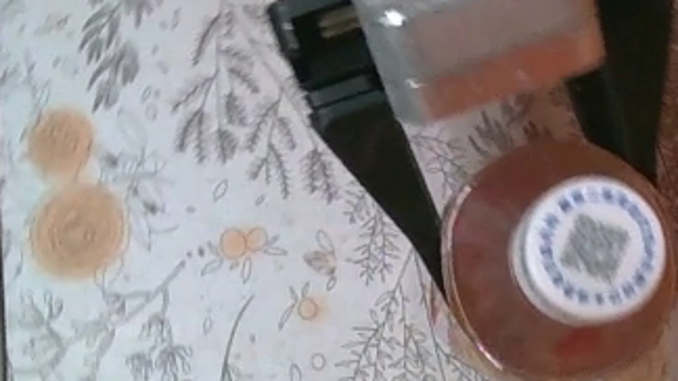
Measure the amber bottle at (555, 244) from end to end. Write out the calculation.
Real size ≈ 6.2 cm
Endpoints: (543, 141), (573, 380)
Apparent size = √((573 − 543)² + (380 − 141)²) = 241 px
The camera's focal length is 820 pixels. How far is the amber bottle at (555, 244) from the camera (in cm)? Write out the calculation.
Depth = focal length × real size / apparent size = 820 × 6.2 / 241 = 21.1 cm
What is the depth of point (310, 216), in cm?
35.2
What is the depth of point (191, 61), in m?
0.364
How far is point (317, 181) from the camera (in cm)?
35.6
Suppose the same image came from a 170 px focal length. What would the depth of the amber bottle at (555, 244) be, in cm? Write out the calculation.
Depth = focal length × real size / apparent size = 170 × 6.2 / 241 = 4.4 cm
